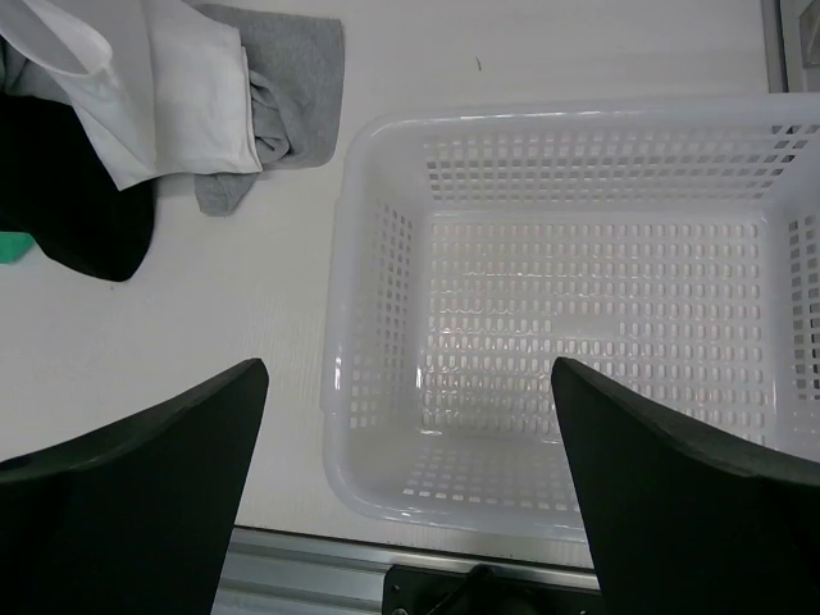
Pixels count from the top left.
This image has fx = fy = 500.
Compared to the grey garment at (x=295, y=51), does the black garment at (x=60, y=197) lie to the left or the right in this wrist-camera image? left
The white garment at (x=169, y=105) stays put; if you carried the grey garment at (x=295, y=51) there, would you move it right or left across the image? left
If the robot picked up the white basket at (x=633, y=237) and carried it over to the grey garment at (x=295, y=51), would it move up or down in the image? up
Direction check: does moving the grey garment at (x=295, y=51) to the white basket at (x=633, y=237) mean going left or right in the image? right
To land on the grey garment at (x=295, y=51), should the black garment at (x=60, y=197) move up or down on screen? up
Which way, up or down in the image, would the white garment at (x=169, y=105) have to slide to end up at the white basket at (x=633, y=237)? down
